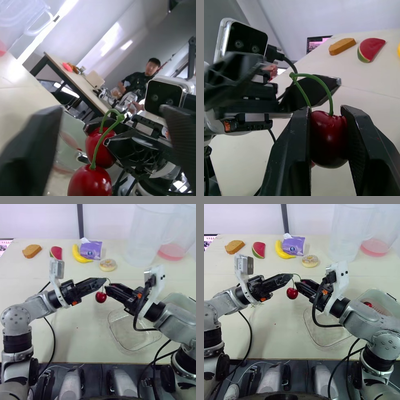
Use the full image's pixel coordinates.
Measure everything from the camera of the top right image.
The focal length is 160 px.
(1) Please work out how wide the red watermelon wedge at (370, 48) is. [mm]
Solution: 67 millimeters
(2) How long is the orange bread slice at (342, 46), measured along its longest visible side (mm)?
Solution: 114 millimeters
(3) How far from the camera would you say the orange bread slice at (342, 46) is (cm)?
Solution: 65.1 centimeters
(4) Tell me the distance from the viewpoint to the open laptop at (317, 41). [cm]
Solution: 108.3 centimeters
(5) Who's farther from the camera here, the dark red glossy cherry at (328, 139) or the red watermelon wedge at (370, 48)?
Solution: The red watermelon wedge
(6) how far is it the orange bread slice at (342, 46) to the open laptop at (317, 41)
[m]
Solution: 0.472 meters
